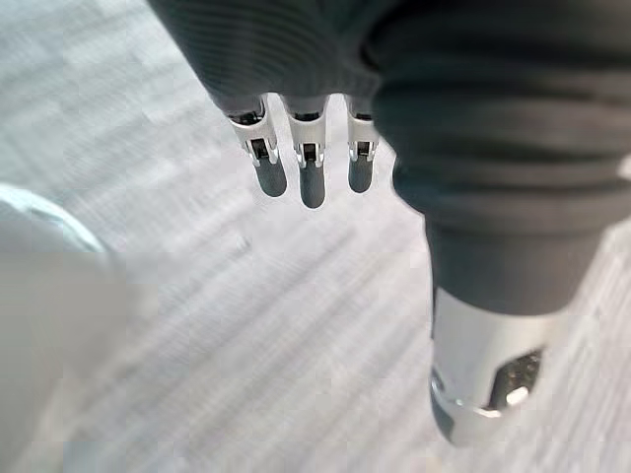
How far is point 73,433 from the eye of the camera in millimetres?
425

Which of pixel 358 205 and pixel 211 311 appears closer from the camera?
pixel 211 311

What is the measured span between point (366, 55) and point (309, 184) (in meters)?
0.117

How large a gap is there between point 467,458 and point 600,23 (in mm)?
1065

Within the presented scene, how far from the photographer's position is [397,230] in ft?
2.477

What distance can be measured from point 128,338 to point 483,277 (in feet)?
1.803

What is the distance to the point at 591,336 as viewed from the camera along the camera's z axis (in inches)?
49.28

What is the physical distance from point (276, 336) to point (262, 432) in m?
0.174

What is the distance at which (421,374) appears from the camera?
2.489ft

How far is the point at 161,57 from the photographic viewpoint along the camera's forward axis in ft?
1.706

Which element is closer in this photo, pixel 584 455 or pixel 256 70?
pixel 256 70

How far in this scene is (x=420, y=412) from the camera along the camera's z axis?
2.452 ft

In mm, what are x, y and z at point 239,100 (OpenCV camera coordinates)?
(-27, -45, 94)

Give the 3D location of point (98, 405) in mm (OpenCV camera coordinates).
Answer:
(-337, 242, 442)

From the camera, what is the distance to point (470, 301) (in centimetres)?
6.0

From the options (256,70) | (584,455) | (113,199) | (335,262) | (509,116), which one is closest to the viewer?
(509,116)

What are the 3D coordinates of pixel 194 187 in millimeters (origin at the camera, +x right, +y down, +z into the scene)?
(-230, -101, 530)

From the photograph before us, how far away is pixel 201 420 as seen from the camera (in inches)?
19.98

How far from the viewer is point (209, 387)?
0.517 m

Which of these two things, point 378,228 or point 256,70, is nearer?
point 256,70

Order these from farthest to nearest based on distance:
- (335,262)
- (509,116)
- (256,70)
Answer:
(335,262), (256,70), (509,116)

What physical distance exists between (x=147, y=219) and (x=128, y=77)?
0.782ft

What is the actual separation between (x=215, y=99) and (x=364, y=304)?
0.637 metres
